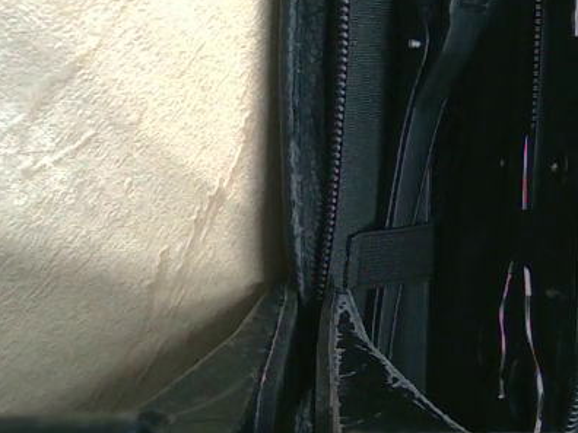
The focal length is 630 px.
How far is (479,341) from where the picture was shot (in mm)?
160

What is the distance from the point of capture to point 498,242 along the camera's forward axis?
15.5 cm

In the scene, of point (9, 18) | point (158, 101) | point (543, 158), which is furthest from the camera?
point (543, 158)

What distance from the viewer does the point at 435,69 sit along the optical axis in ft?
0.481

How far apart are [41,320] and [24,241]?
0.047 feet

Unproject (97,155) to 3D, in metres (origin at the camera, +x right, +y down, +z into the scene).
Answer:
(-0.032, -0.010, 0.108)

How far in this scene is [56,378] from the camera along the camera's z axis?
4.44 inches

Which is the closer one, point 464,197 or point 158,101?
point 158,101

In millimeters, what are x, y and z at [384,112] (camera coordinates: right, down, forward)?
(23, -24, 146)

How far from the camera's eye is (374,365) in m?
0.094

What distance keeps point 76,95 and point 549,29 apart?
0.342 feet

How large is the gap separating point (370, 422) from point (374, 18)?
0.308 ft

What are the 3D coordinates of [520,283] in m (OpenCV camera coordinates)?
(0.057, 0.017, 0.151)

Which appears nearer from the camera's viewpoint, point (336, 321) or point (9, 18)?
point (9, 18)

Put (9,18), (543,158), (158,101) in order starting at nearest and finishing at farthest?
(9,18) < (158,101) < (543,158)

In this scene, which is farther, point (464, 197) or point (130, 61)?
point (464, 197)

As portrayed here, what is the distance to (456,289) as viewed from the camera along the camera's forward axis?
16.3 centimetres

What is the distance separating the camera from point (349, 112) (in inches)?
5.47

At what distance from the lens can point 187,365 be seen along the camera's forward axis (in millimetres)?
135

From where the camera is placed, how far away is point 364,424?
0.073 metres

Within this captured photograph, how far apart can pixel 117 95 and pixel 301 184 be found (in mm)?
45

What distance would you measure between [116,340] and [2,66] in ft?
0.173

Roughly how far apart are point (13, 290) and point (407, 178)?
9.1 centimetres
